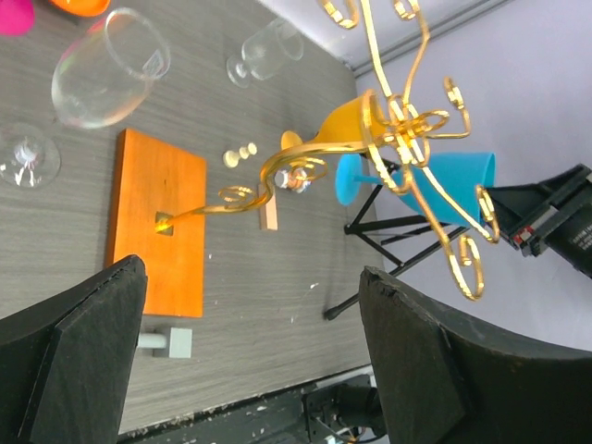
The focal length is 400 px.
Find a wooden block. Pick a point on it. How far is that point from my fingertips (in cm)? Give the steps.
Where the fingertips would meet: at (254, 272), depth ≈ 14.9 cm
Wooden block: at (160, 173), depth ≈ 48.6 cm
Ahead = object depth − fingertip depth = 48.6 − 14.9 = 33.7 cm
Right of the fingertips ≈ -12.1 cm
Down from the fingertips ≈ -7.9 cm
Straight-line distance = √(ahead² + right² + down²) = √(33.7² + (-12.1)² + (-7.9)²) = 36.7 cm
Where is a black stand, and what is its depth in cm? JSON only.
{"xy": [356, 228], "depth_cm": 80.8}
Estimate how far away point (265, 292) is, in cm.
60.5
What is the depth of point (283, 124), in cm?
74.0
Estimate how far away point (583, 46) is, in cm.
74.6
